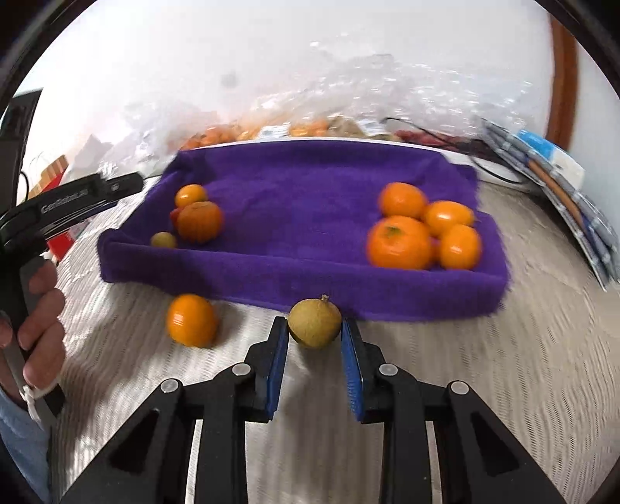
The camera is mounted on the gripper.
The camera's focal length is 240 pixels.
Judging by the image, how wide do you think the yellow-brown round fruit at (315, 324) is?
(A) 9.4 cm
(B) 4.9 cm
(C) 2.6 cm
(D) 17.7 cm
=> C
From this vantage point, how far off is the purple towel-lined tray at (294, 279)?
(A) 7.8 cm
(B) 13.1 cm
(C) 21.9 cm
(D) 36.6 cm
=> B
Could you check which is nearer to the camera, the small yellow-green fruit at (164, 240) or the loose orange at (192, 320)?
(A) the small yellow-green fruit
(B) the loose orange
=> B
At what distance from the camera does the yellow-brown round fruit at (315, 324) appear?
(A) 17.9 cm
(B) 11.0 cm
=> B
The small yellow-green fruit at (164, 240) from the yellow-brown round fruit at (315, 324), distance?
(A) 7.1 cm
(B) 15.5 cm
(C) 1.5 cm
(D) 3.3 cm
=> B
